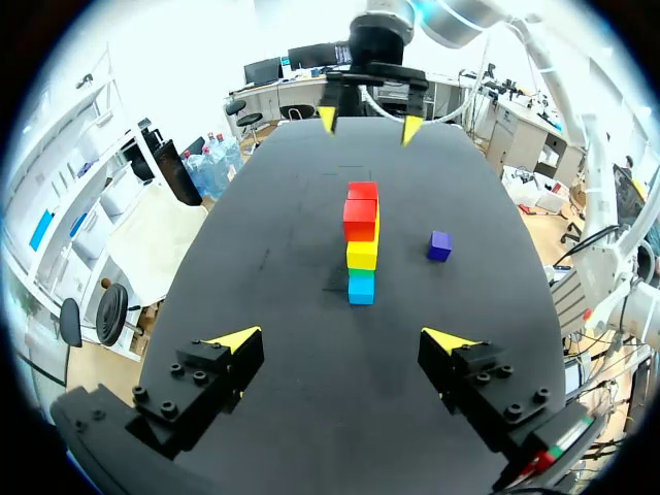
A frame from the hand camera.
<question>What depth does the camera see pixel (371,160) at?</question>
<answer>~47.9 cm</answer>
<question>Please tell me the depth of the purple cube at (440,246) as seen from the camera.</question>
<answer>~28.0 cm</answer>
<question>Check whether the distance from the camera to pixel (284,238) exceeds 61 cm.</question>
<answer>No</answer>
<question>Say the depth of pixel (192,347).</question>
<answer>~6.4 cm</answer>
